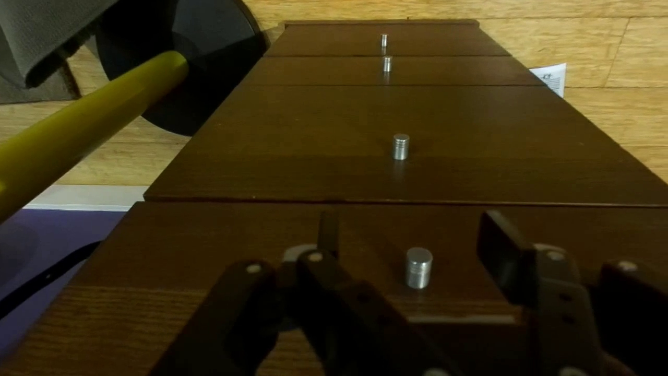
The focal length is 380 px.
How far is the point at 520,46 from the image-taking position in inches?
30.28

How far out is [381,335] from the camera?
0.265 feet

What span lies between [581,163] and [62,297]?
1.103ft

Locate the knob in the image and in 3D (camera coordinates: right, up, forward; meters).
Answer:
(419, 267), at (0.039, -0.037, 0.181)

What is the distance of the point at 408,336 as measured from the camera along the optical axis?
0.08 m

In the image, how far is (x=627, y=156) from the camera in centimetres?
29.1

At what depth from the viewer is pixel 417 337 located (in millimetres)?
78

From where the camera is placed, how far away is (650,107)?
2.697ft

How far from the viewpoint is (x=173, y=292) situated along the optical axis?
0.607 feet

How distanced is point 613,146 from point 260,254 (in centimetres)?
28.7

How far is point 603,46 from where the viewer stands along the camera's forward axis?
2.497ft

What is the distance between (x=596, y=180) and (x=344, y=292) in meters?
0.25

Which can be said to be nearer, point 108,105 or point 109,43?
point 108,105

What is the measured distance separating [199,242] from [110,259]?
4.6 cm

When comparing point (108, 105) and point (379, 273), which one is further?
point (108, 105)

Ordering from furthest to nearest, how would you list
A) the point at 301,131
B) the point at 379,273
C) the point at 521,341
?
the point at 301,131 > the point at 379,273 > the point at 521,341

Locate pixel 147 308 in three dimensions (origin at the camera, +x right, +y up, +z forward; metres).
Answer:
(-0.088, -0.055, 0.177)

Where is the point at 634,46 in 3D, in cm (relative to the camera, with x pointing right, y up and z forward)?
(58.8, 28.3, 75.7)
